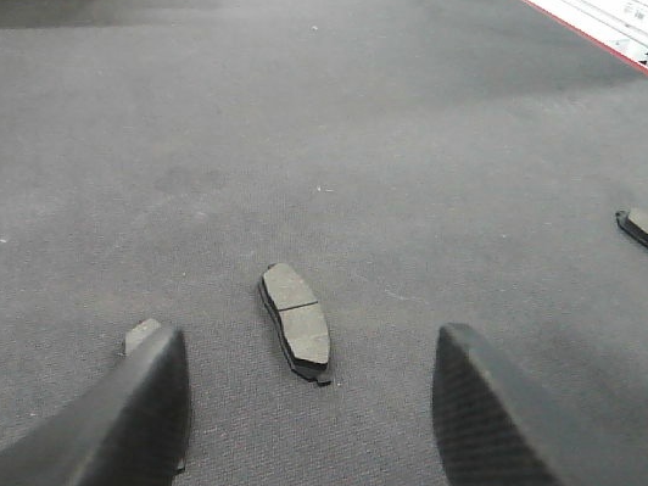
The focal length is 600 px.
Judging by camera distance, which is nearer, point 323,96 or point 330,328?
point 330,328

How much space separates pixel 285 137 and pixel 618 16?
0.696 m

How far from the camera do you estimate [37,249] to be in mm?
480

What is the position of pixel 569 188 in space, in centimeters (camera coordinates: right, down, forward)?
(26.2, -5.9, 64.9)

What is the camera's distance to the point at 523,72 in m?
0.878

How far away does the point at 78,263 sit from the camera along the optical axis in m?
0.474

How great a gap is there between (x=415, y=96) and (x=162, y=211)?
0.390 metres

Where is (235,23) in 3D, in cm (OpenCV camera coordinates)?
(-13.3, -32.9, 88.8)

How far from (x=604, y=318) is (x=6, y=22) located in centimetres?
80.2

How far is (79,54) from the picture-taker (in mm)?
748

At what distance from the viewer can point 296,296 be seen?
0.459m

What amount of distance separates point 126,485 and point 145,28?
33.37 inches

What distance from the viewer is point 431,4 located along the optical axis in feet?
3.482

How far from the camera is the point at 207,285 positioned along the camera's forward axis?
0.474 metres

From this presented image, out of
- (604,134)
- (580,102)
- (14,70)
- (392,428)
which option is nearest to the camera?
(392,428)

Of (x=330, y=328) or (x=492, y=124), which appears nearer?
(x=330, y=328)

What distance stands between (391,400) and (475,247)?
19.2 centimetres

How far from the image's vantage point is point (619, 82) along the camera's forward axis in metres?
0.889

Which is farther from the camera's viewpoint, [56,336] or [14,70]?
[14,70]

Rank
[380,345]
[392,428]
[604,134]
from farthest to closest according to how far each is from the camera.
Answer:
[604,134]
[380,345]
[392,428]

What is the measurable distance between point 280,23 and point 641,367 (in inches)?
27.13

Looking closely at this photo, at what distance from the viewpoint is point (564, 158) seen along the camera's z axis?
27.38 inches

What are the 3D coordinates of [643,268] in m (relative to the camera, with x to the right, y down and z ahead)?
(0.291, 0.023, 0.561)
